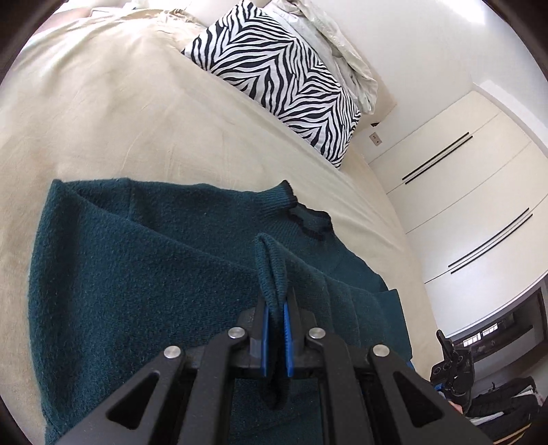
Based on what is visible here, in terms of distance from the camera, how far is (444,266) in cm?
131.5

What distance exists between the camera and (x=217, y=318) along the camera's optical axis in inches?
4.96

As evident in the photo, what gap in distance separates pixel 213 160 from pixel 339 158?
0.55 m

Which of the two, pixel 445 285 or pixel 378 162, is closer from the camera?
pixel 445 285

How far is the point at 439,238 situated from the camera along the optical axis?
140.6cm

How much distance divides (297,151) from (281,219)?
0.27 meters

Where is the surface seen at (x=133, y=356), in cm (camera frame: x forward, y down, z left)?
(8.0, 6.5, 7.6)

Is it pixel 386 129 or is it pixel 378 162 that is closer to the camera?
pixel 386 129

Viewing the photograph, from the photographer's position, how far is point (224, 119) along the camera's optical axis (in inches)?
11.28

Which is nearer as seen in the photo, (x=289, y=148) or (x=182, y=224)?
(x=182, y=224)

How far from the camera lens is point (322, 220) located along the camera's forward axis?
11.35 inches

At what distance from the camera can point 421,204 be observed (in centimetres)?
161.9

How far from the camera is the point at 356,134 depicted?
73.97 inches

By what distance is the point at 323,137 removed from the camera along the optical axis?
1.939 ft

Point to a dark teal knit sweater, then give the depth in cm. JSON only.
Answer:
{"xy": [137, 274], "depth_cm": 10.2}

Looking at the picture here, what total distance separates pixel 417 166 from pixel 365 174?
130.1 centimetres

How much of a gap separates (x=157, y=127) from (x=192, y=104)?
100mm

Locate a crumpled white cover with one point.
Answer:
[343, 45]

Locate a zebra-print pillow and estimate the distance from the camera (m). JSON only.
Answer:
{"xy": [277, 75], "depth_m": 0.459}

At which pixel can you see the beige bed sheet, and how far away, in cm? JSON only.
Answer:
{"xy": [137, 120], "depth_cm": 16.2}

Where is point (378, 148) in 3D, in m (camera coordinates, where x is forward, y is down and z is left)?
(2.017, -0.988, -1.180)
